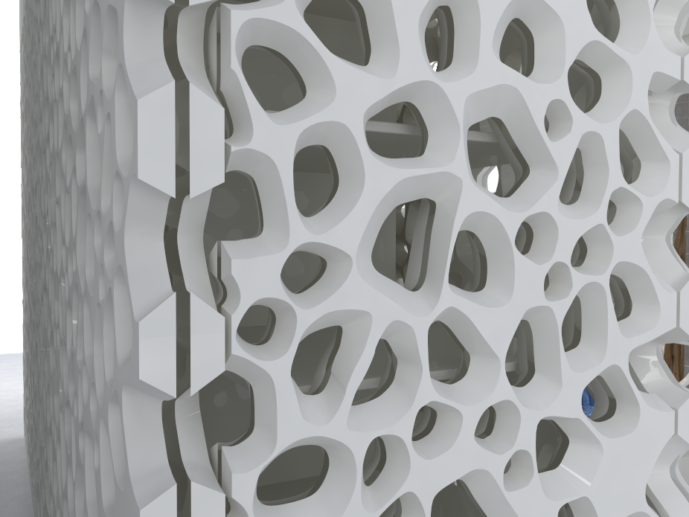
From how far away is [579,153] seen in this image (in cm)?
142

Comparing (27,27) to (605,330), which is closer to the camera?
(605,330)

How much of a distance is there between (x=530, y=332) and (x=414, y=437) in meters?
0.33

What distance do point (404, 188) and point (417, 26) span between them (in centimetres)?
27

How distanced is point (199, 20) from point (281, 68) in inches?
38.6

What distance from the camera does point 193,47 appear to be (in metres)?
1.02

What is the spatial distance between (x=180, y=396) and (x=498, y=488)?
60cm

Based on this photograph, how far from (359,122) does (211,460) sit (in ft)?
1.93

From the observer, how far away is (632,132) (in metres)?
1.39

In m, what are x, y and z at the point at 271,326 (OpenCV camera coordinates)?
(-0.12, 0.12, 1.12)

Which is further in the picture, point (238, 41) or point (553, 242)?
point (553, 242)

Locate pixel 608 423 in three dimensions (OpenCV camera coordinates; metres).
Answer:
(0.56, 0.35, 1.39)

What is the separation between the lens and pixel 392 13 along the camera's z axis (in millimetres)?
1070

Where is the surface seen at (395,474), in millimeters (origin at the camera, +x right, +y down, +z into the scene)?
(87, 368, 1125)

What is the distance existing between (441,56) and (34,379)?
3.20 metres

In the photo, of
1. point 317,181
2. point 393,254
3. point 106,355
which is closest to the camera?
point 106,355

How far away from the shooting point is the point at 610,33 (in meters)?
1.41

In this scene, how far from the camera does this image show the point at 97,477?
1.30 meters

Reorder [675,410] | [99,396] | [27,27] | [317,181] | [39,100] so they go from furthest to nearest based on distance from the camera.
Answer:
[27,27] > [39,100] > [317,181] > [675,410] > [99,396]

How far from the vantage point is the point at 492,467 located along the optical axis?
1194 mm

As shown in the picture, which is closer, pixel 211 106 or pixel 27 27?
pixel 211 106

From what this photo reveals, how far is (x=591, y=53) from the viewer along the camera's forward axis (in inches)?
51.9

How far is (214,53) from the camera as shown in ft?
3.33
